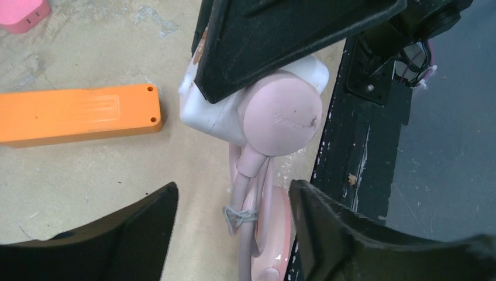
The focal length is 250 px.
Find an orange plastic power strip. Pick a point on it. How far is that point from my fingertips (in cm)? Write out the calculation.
Where the fingertips would meet: pixel (238, 184), depth ≈ 14.8 cm
Orange plastic power strip: pixel (47, 117), depth ≈ 24.8 cm
Forward = object depth - fingertip depth = 24.8 - 14.8 = 10.0 cm
Right of the fingertips ≈ -19.7 cm
Down from the fingertips ≈ -4.9 cm
Distance = √(forward² + right² + down²) = √(10.0² + (-19.7)² + (-4.9)²) = 22.6 cm
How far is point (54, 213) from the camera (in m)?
0.256
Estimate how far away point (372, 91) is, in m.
0.374
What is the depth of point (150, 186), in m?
0.283
